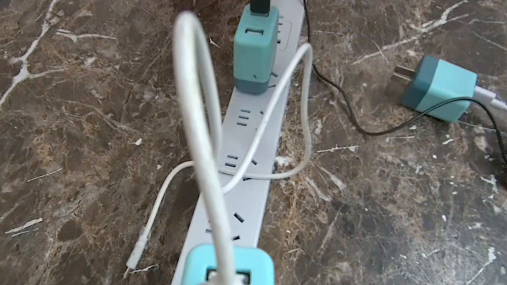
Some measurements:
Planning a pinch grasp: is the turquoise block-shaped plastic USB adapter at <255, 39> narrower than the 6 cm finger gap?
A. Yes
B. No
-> A.
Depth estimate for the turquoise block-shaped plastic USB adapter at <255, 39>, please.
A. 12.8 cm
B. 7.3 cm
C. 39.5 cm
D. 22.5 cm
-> D.
